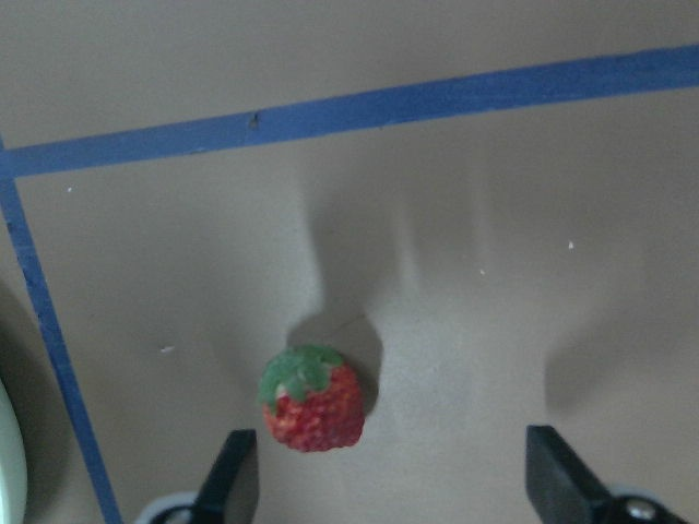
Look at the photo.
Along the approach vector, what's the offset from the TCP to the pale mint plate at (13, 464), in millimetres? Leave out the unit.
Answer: 27
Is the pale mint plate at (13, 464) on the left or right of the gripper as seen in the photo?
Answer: left
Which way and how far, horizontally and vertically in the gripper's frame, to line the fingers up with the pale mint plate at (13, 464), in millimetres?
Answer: left 141, then down 22
